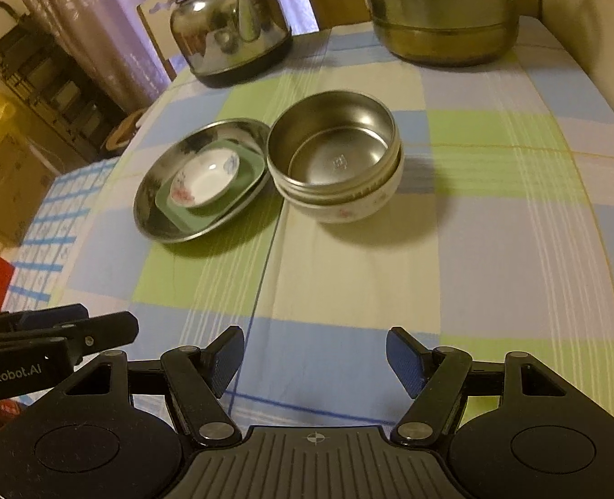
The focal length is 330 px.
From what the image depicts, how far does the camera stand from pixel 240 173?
0.421 metres

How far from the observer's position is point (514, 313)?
236 millimetres

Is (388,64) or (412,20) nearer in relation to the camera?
(412,20)

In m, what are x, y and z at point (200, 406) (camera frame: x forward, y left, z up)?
(0.065, 0.023, -0.034)

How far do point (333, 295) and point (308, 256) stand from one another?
5.2cm

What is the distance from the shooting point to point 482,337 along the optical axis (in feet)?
0.777

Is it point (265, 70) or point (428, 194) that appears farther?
point (265, 70)

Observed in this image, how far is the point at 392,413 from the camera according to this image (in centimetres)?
22.9

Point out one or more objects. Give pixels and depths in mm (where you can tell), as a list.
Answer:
- small white flowered saucer (205, 179): 442 mm
- steel kettle (230, 39): 512 mm
- wide steel plate (153, 215): 417 mm
- green square dish (248, 179)
- steel bowl (334, 143): 319 mm
- white flowered bowl (352, 211): 278 mm

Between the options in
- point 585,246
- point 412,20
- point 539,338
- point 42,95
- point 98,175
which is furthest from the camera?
point 42,95

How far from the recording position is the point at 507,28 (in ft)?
1.158

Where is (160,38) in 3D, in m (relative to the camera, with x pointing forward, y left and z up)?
(1.400, 0.775, 1.105)

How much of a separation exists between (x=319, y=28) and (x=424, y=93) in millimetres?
383

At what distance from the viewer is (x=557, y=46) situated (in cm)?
39.9

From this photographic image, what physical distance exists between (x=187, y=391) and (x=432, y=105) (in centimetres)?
43.9

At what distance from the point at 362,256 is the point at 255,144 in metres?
0.218

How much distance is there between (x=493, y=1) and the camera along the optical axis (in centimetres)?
31.5

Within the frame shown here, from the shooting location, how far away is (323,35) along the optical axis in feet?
2.014
